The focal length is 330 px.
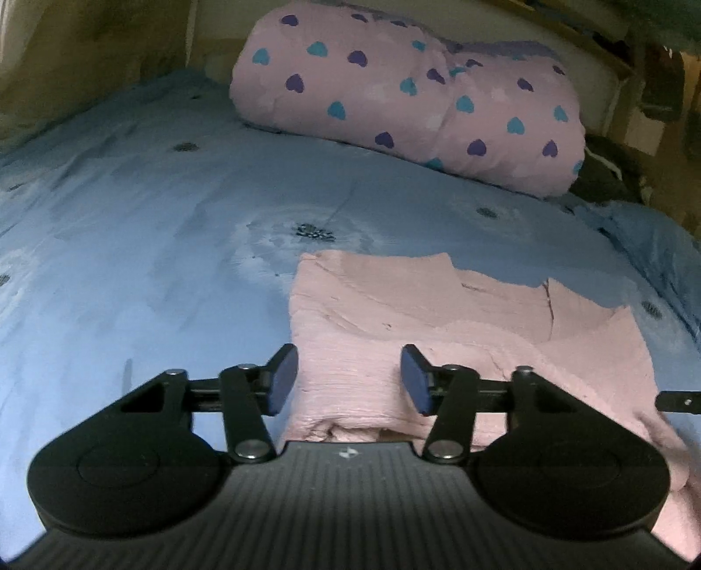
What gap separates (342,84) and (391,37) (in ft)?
0.590

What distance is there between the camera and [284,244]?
348 millimetres

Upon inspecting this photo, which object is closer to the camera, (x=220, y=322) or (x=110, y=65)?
(x=220, y=322)

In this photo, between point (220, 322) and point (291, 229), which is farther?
point (291, 229)

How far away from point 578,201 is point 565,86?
357 mm

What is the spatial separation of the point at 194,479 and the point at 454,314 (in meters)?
0.282

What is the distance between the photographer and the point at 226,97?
3.243 feet

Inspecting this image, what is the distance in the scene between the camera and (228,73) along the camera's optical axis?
3.581 feet

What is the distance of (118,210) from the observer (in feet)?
1.111

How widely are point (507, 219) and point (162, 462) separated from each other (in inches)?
25.39

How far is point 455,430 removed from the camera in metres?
0.069

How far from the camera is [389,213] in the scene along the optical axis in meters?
0.466

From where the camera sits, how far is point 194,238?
0.324 meters

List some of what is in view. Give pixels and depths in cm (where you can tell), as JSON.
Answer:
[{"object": "small pale pink garment", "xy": [438, 316]}, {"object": "blue bedsheet", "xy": [132, 246], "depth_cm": 29.2}]

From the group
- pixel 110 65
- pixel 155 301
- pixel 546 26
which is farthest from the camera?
pixel 546 26

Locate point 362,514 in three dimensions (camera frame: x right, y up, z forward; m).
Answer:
(0.002, -0.039, 0.044)

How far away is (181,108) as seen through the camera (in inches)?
31.52

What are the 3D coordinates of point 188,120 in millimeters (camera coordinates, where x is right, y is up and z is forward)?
(-425, 412, 716)
